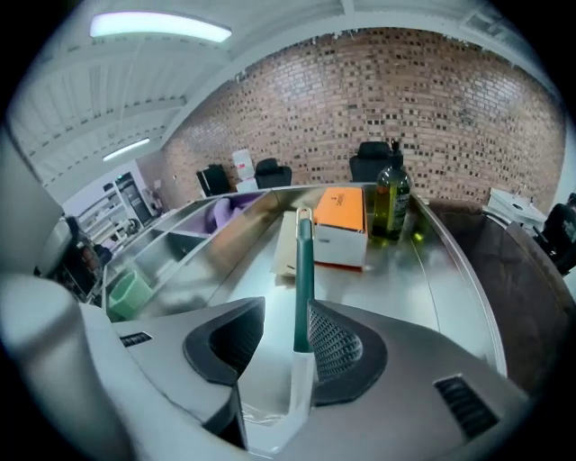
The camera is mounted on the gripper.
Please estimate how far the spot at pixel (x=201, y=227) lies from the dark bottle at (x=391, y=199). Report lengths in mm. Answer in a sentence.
It's about 533 mm.
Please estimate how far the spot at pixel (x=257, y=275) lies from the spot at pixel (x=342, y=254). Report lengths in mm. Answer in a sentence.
It's about 154 mm.
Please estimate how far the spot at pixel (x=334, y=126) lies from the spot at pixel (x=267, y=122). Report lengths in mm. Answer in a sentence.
It's about 1039 mm.
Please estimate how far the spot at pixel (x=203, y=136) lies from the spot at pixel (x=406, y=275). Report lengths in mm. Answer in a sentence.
It's about 3946 mm.
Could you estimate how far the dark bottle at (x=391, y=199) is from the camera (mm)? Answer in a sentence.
That's 219 mm.
